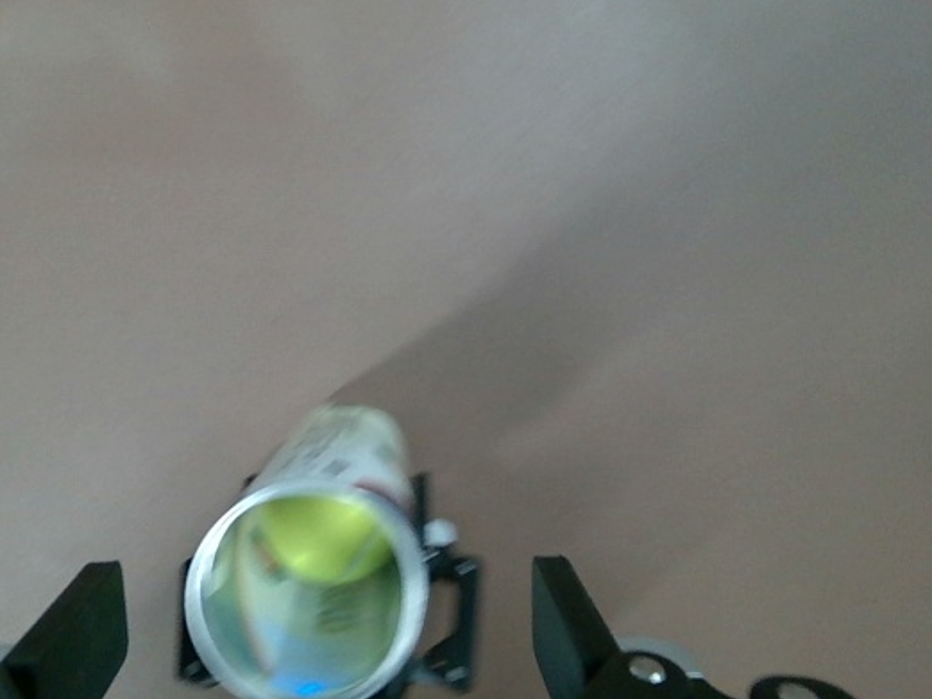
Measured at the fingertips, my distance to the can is 0.108 m.
